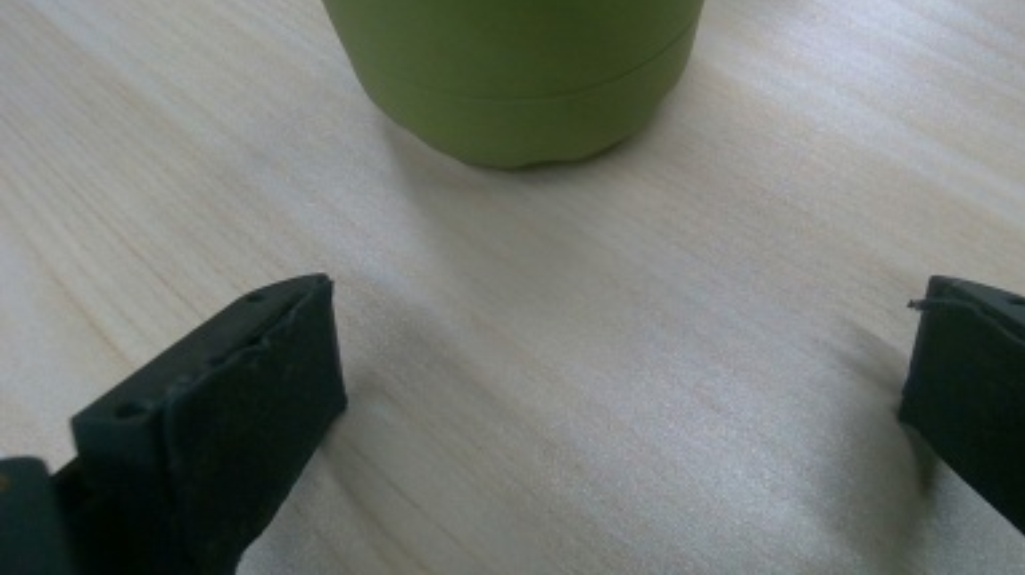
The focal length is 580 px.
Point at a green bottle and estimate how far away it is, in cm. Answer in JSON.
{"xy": [517, 33], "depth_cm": 8.0}
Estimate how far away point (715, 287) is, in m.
0.11
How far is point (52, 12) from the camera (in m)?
0.14
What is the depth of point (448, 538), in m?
0.09
